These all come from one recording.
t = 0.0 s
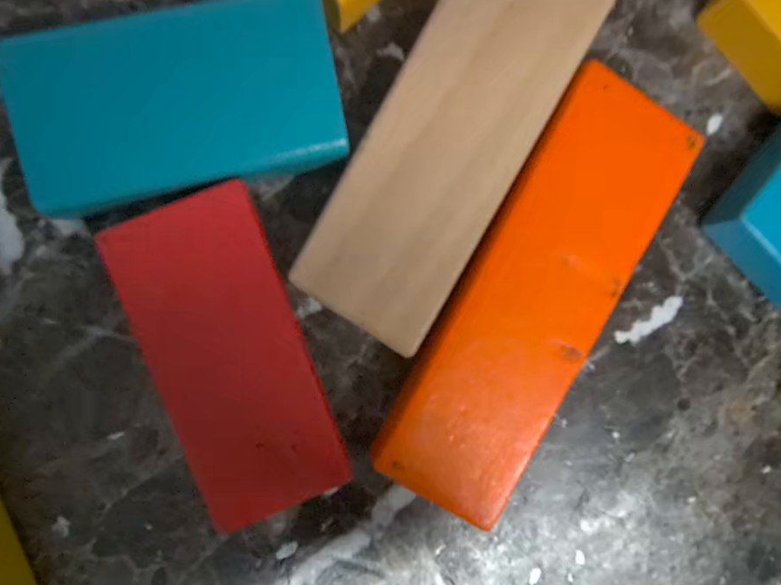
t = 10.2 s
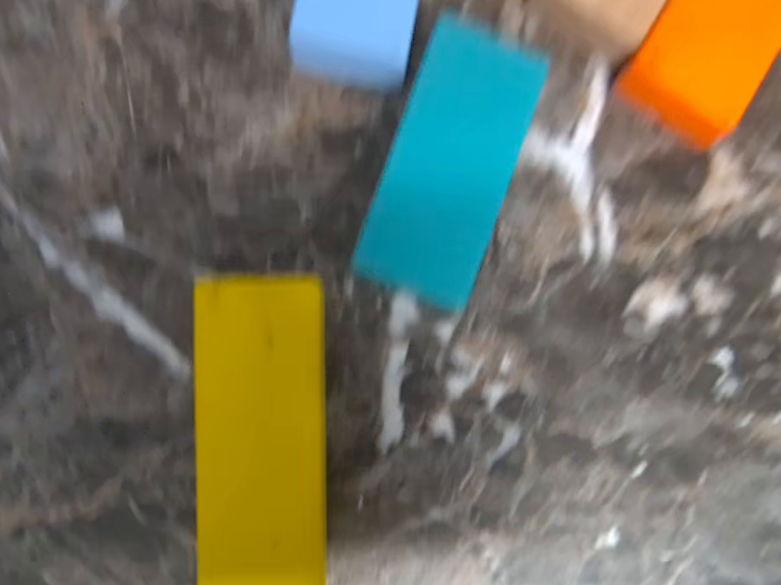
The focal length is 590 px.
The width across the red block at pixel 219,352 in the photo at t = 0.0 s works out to 3.0 centimeters.
